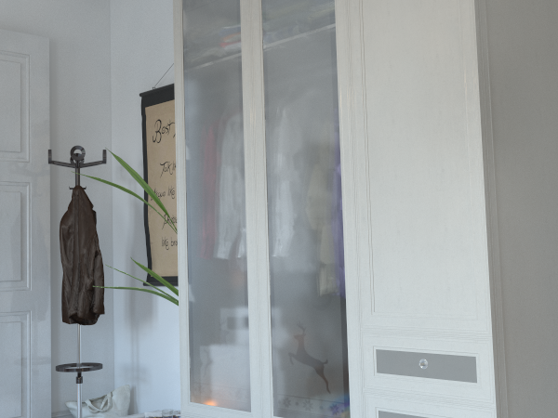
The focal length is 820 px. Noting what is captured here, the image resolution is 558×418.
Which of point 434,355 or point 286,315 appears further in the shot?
point 286,315

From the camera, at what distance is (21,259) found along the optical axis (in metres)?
4.54

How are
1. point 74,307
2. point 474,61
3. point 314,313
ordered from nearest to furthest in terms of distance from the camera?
1. point 474,61
2. point 74,307
3. point 314,313

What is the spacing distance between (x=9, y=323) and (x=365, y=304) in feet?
8.30

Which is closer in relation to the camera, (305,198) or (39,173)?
(39,173)

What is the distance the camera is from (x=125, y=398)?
476 centimetres

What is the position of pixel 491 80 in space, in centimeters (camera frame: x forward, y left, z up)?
(245, -62, 38)

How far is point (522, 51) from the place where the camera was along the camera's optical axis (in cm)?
259

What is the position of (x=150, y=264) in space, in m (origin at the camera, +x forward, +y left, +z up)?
(4.75, 0.75, -0.32)

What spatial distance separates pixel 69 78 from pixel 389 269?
2983 millimetres

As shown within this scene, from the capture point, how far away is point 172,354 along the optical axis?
4598mm

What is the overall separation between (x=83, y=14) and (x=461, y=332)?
349cm

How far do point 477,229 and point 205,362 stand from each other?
11.9 feet

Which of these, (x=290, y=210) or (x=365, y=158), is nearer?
(x=365, y=158)

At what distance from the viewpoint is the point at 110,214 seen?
5.06m

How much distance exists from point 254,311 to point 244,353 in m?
2.44

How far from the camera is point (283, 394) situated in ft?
16.9

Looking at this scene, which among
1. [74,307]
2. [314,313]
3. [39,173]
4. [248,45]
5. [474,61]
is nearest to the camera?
[474,61]

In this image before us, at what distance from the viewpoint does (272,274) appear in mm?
5705

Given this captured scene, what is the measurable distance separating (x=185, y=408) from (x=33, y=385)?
1.58 m

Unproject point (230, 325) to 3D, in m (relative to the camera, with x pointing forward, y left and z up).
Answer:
(5.65, 0.34, -0.80)

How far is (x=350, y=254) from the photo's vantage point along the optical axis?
8.92ft

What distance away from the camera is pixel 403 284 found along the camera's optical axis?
101 inches
